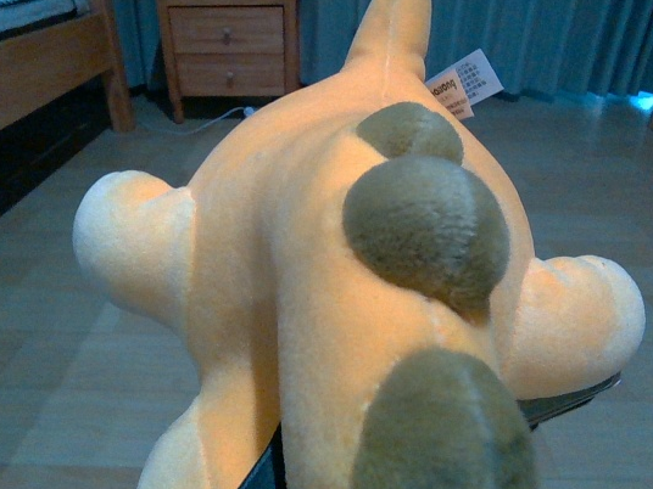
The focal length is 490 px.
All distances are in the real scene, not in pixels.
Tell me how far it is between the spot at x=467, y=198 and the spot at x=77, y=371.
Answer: 87.4 cm.
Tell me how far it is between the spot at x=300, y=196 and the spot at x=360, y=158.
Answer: 1.2 cm.
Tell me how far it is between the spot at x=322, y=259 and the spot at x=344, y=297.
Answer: 0.7 cm.
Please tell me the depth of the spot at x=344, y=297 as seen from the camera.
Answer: 6.5 cm.
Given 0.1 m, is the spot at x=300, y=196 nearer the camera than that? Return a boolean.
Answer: True
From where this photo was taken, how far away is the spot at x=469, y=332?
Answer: 6.4 cm.
